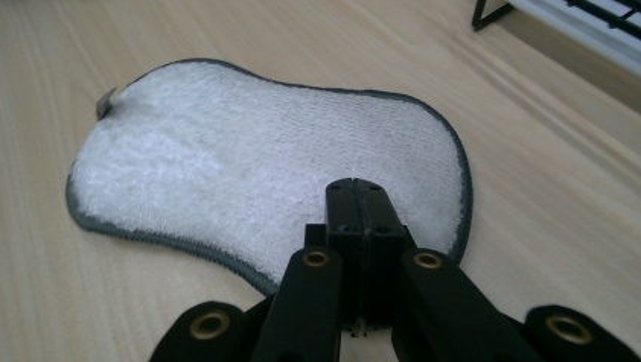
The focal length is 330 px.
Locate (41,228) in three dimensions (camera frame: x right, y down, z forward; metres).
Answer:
(-0.125, 0.021, 0.146)

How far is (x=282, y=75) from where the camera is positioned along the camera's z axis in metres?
0.17

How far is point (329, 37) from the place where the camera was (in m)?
0.18

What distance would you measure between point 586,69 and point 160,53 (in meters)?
0.22

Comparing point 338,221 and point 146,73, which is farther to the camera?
point 146,73

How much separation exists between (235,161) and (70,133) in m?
0.10

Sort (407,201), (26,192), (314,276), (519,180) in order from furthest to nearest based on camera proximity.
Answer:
(26,192)
(519,180)
(407,201)
(314,276)

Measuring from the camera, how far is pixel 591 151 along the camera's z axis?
13.4cm

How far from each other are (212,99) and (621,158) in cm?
17.7

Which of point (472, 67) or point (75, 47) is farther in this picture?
point (75, 47)

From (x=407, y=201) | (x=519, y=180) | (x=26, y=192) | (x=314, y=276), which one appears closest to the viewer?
(x=314, y=276)

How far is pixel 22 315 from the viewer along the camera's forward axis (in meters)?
0.13

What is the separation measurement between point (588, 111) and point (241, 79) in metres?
0.16

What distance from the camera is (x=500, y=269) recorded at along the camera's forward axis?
0.386 feet

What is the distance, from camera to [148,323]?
0.12 meters

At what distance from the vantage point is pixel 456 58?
0.537ft

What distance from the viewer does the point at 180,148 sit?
0.15 metres

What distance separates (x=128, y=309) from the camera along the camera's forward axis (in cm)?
12.6

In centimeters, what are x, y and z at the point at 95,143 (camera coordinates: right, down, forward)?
(-10.7, -1.8, 15.5)

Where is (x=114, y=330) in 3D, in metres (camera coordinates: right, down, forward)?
(-0.077, 0.056, 0.123)

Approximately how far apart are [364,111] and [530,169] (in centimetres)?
7.1

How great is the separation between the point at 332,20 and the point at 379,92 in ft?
0.20

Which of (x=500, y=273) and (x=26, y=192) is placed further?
(x=26, y=192)
